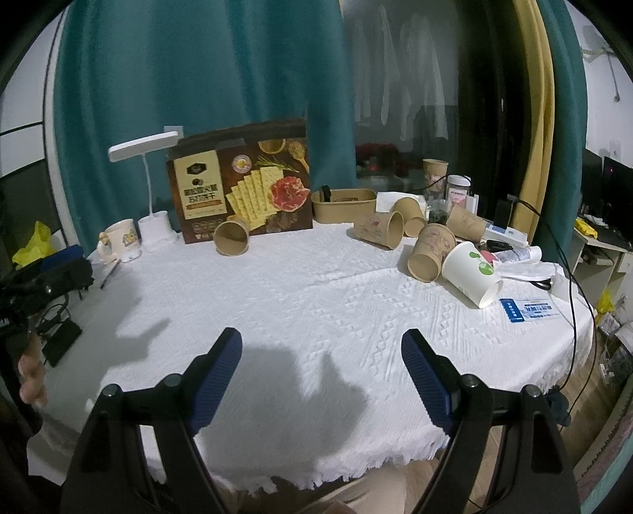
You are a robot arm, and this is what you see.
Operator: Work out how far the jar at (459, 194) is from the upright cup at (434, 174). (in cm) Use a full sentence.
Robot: The 3D distance between the jar at (459, 194) and the upright cup at (434, 174) comes to 9.3 centimetres.
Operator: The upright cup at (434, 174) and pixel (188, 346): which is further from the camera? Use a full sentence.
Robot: Looking at the upright cup at (434, 174) and pixel (188, 346), the one further back is the upright cup at (434, 174).
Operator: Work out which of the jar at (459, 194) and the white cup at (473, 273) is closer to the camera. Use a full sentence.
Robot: Of the two, the jar at (459, 194) and the white cup at (473, 273), the one nearest the camera is the white cup.
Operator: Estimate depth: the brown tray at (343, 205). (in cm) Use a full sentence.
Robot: The range from the camera to the brown tray at (343, 205) is 56.8 centimetres.
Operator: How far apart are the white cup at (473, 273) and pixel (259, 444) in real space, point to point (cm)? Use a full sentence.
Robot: The direct distance between the white cup at (473, 273) and pixel (259, 444) works out to 33.2 centimetres.
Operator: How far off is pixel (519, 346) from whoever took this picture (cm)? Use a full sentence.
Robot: From where the picture was taken, pixel (519, 346) is about 22.6 centimetres away.
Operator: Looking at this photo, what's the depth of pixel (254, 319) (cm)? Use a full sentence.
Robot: The camera depth at pixel (254, 319) is 32.2 centimetres.
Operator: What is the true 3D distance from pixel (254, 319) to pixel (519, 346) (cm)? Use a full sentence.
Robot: From pixel (254, 319) to pixel (519, 346) it is 36.8 centimetres.
